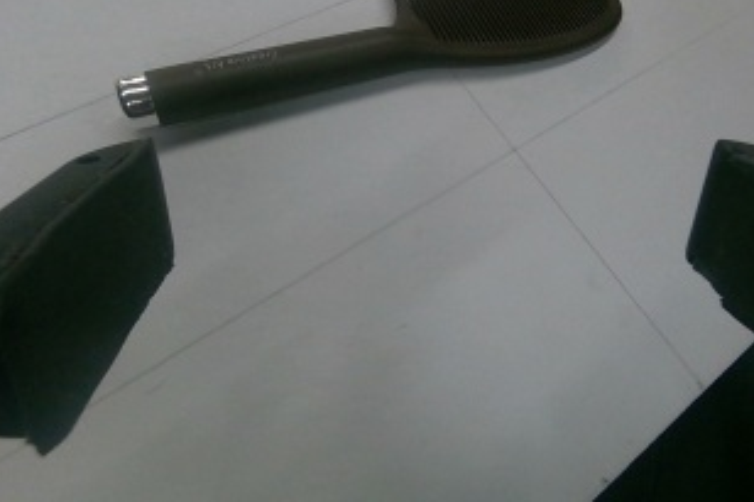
<question>Give an estimate of the overall length of the slim handle at pixel 270,67. [centimeters] No need to be exact.</question>
<answer>10cm.</answer>
<question>What's the z-distance of the slim handle at pixel 270,67 from the camera in centimeters? No need to be exact.</question>
<answer>18cm.</answer>
<question>The slim handle at pixel 270,67: how wide in centimeters? No need to be exact.</question>
<answer>2cm.</answer>
